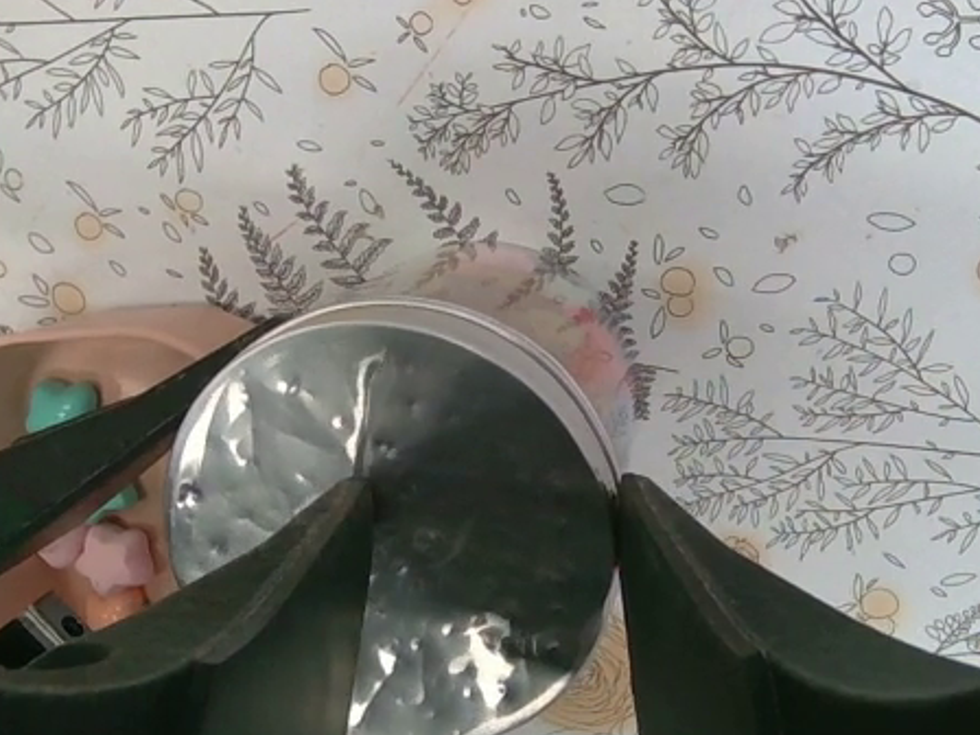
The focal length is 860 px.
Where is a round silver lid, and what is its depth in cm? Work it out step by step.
Position in the image: (493, 530)
Edge pixels: (230, 367), (567, 679)
Span in the image = √((567 - 230)² + (679 - 367)²) = 459 px
Real span ≈ 8.0 cm
Depth = focal length × real span / span in the image = 860 × 8.0 / 459 = 15.0 cm
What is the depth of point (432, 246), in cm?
23.6
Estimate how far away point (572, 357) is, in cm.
18.3
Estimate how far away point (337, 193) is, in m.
0.237
